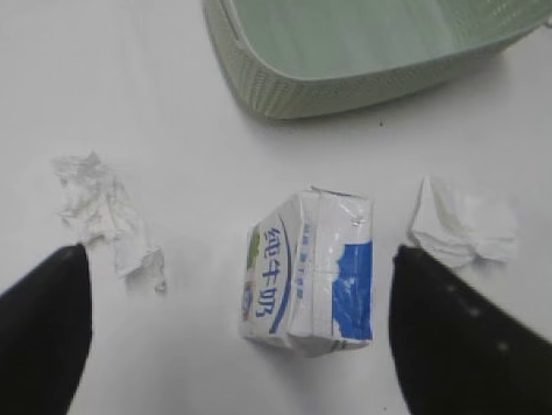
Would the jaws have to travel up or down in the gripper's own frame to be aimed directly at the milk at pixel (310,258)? down
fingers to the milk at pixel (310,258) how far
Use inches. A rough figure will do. 6 in
